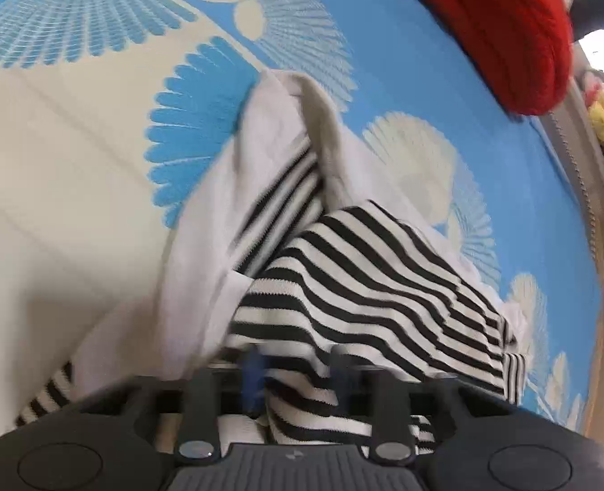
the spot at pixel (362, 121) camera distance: 30 centimetres.
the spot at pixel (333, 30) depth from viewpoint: 30 centimetres.
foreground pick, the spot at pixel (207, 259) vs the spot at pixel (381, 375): The spot at pixel (381, 375).
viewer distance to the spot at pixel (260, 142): 21 centimetres.
